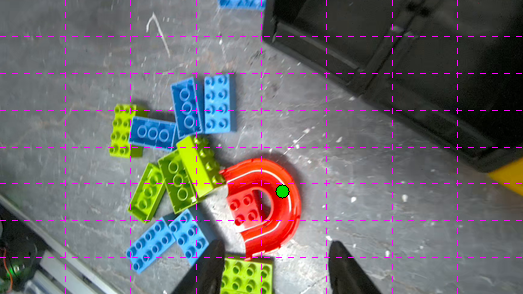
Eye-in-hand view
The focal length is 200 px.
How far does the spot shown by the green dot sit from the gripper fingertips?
12.7 cm
